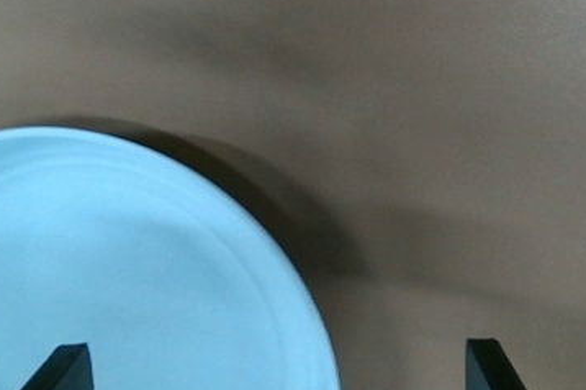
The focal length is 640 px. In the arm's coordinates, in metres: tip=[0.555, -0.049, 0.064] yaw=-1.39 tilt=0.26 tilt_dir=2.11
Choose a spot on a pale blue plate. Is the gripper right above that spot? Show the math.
Pale blue plate: at (28, 241)
Spot straight below the gripper: (336, 246)
Error right in the picture ≈ -0.126 m
Error up in the picture ≈ -0.006 m
Picture right, in the arm's axes = (cos(yaw), sin(yaw)) = (cos(-1.39), sin(-1.39)) = (0.180, -0.984)
Picture up, in the arm's axes = (-sin(yaw), cos(yaw)) = (0.984, 0.180)
Move = error right × picture right + error up × picture up = -0.126 × (0.180, -0.984) + (-0.006) × (0.984, 0.180) = (-0.029, 0.123) m
Target = tip + move = (0.555, -0.049) + (-0.029, 0.123) = (0.526, 0.074) m
Length of the move = √((-0.029)² + 0.123²) = 0.126 m
Lined up (within 0.02 m)? 0.126 ≥ 0.02, so no
